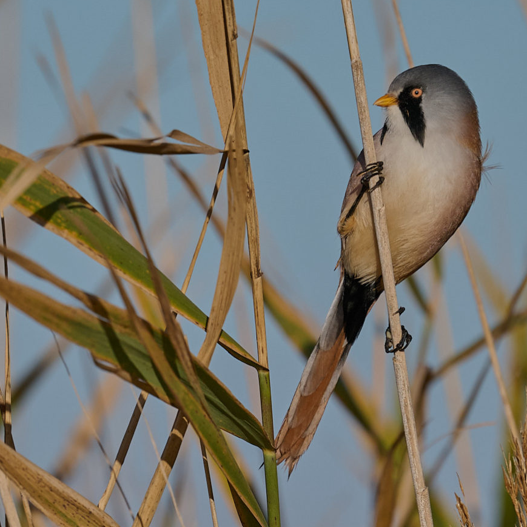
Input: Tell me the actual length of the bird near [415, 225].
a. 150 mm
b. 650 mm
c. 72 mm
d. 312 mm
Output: a
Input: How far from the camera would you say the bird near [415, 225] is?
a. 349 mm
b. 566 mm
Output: a
